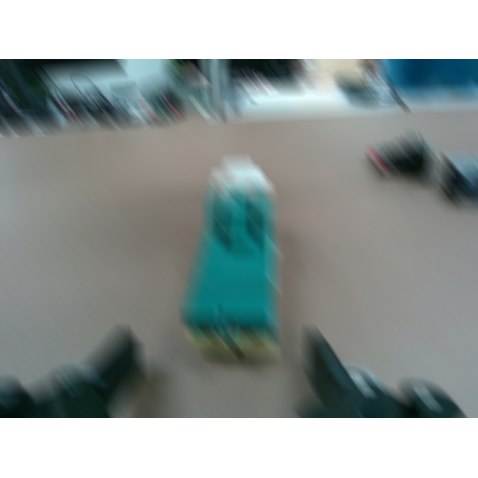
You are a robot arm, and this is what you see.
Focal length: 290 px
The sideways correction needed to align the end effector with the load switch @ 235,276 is 0.7 centimeters to the right.
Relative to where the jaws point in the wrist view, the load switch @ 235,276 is 4.4 centimeters up.
